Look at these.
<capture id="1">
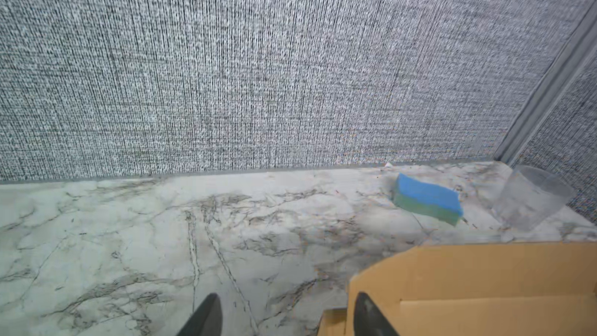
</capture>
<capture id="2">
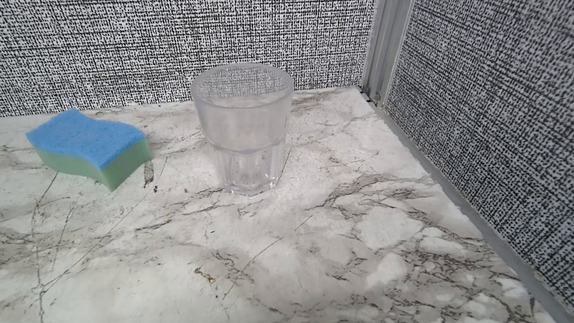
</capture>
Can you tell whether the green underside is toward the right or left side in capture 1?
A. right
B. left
A

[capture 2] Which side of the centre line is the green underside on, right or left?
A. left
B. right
A

